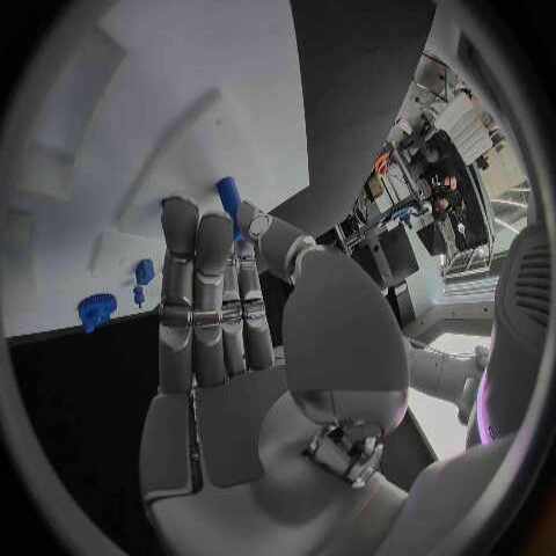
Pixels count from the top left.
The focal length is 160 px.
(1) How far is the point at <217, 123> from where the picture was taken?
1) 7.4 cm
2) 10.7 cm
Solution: 1) 7.4 cm
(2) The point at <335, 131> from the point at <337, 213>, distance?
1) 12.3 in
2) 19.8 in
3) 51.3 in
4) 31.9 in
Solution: 1) 12.3 in
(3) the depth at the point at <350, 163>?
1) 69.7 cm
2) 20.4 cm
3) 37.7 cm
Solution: 2) 20.4 cm
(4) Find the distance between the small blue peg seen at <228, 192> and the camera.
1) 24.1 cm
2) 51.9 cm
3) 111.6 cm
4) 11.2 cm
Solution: 4) 11.2 cm
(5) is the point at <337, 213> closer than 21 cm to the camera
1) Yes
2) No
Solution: 2) No
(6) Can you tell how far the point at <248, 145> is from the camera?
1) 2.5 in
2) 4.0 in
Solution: 2) 4.0 in
